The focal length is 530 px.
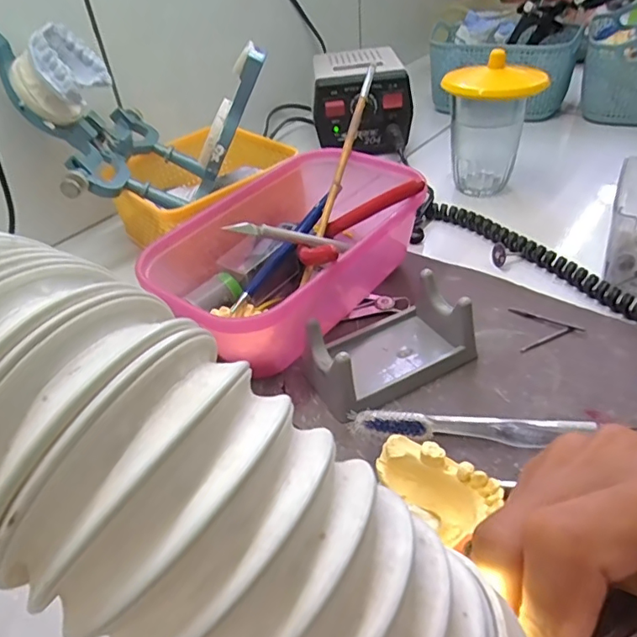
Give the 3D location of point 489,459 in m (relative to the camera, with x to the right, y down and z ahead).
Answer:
(0.087, 0.071, 0.267)

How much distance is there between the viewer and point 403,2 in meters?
0.85

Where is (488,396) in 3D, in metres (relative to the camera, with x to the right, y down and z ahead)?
(0.096, 0.044, 0.299)

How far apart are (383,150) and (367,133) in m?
0.03

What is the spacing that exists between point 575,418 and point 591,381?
3.6cm

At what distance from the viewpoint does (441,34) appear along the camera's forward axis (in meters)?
0.67

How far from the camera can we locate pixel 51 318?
8.9 centimetres

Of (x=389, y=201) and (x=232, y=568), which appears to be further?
(x=389, y=201)

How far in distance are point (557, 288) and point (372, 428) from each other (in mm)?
195

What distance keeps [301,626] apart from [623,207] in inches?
16.62

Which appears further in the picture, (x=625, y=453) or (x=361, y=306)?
(x=361, y=306)

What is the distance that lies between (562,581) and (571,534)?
0.01 meters

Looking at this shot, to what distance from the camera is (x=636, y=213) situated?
40.2 centimetres

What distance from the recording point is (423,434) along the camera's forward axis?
0.834ft

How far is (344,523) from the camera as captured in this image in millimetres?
94

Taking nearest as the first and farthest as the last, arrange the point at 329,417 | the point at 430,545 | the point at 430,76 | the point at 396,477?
the point at 430,545 < the point at 396,477 < the point at 329,417 < the point at 430,76

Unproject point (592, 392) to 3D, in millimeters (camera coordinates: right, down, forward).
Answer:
(153, 41, 295)

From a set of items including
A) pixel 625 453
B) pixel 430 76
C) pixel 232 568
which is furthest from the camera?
pixel 430 76

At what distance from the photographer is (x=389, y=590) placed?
0.303 ft

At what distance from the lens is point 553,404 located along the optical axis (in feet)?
0.95

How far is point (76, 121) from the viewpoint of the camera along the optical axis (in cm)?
40.9

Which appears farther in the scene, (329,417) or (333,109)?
(333,109)

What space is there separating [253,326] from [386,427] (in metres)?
0.09
